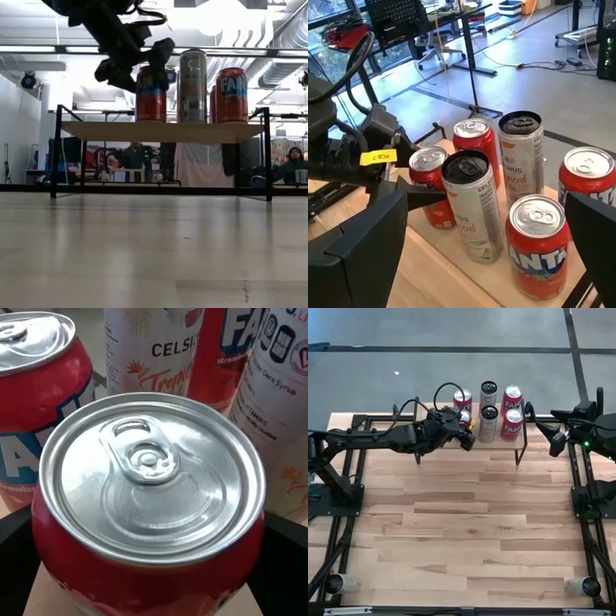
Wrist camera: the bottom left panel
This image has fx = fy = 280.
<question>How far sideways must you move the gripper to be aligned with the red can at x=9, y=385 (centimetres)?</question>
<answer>Left 4.8 cm</answer>
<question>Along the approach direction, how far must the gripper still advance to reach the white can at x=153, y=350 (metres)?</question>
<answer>Around 0.065 m</answer>
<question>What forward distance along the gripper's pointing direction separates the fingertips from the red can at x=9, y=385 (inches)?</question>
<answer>Around 0.3 in</answer>
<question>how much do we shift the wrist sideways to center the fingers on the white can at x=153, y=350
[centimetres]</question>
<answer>Right 1.1 cm</answer>
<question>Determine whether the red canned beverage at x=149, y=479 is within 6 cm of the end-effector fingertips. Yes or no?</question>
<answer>Yes</answer>
